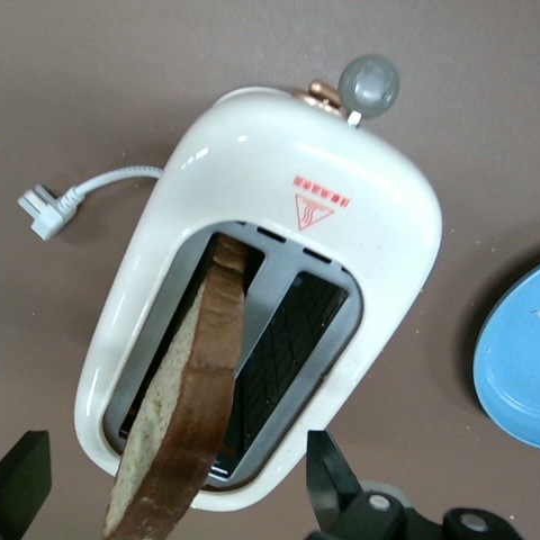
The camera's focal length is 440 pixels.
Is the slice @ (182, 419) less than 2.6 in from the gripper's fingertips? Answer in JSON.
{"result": true}

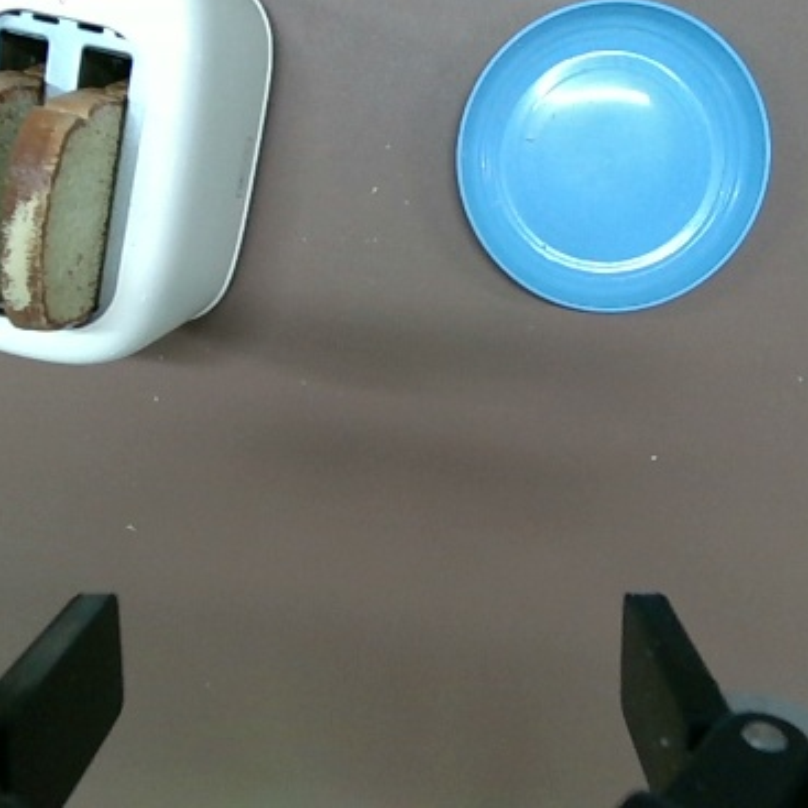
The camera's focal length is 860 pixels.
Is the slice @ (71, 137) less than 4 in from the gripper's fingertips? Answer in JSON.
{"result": false}

